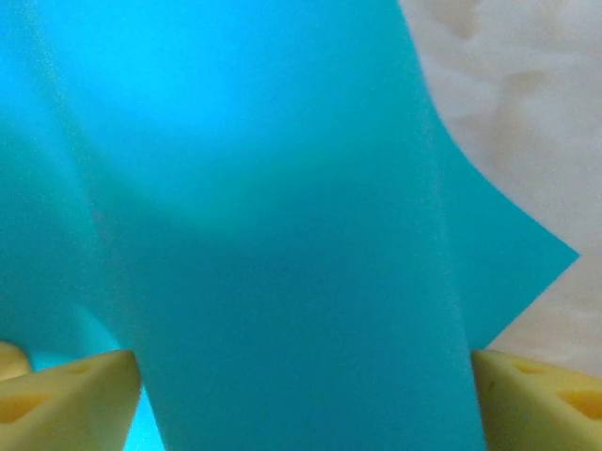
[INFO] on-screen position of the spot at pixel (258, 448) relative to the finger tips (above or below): below
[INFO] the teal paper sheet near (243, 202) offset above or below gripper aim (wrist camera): 3.8 cm up
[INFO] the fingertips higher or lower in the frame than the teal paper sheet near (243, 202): lower
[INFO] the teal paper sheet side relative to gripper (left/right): left
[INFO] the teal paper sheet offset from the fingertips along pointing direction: 1.8 cm
